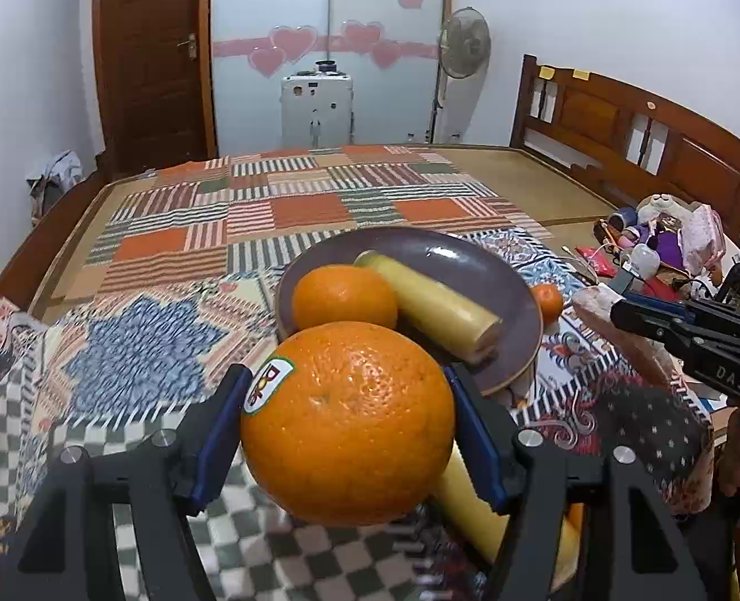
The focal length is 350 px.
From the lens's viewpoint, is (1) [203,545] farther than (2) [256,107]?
No

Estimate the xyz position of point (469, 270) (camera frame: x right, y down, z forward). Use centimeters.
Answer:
(8.6, -2.5, 28.6)

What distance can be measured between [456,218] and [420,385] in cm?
79.3

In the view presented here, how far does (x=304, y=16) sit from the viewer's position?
144.1cm

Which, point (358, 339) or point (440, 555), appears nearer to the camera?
point (358, 339)

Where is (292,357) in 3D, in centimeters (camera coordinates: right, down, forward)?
(-2.2, 1.7, 9.6)

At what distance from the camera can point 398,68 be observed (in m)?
1.82

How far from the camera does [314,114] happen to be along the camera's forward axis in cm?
152.7

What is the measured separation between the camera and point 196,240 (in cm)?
67.8

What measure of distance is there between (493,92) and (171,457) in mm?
2101

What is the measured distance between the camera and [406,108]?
200.4cm

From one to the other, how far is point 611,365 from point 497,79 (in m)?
1.91

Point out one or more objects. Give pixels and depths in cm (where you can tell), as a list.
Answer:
- big stickered orange [348, 424]: 8.0 cm
- checked cloth [303, 587]

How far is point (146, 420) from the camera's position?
0.560 feet

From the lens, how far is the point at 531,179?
3.882 ft

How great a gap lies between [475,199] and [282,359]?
0.95 m

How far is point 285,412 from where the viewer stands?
8.3cm

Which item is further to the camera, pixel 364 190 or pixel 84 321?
pixel 364 190
